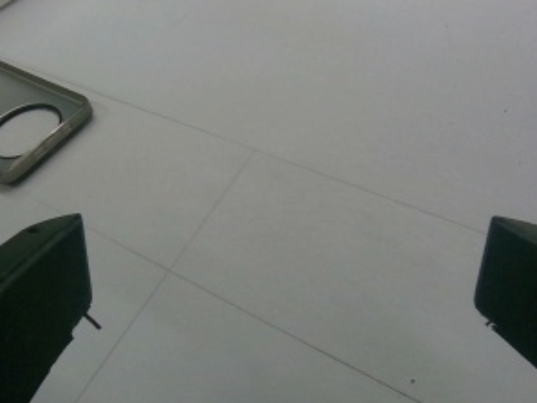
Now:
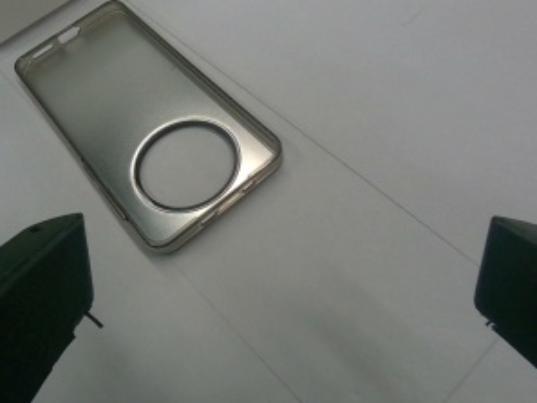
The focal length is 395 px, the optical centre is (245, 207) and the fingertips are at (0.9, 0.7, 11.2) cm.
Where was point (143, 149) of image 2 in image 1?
out of view
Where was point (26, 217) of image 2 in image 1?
out of view
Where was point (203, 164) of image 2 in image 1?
[37, 128]
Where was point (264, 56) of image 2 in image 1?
[77, 59]
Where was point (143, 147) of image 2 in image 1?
out of view
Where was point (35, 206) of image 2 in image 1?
out of view
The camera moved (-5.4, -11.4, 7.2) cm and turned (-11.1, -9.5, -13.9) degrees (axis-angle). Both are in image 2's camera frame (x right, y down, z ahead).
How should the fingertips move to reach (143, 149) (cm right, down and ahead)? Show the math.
Same point in image 1: out of view, so can't triangulate
Estimated depth ≈ 21.0 cm
Right of the camera = (x - centre x) · depth / focal length = (143 - 245) · 21.0 / 395 = -5.4 cm
Down from the camera = (y - centre y) · depth / focal length = (149 - 207) · 21.0 / 395 = -3.1 cm
Offset = (right, down, depth) - fingertips = (-5.4, -3.1, 21.0) - (0.9, 0.7, 11.2) = (-6.3, -3.8, 9.8) cm
Between the fingers? no
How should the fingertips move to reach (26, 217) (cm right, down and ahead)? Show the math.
Same point in image 1: out of view, so can't triangulate
Estimated depth ≈ 20.1 cm
Right of the camera = (x - centre x) · depth / focal length = (26 - 245) · 20.1 / 395 = -11.1 cm
Down from the camera = (y - centre y) · depth / focal length = (217 - 207) · 20.1 / 395 = 0.5 cm
Offset = (right, down, depth) - fingertips = (-11.1, 0.5, 20.1) - (0.9, 0.7, 11.2) = (-12.0, -0.2, 8.9) cm
Between the fingers? no
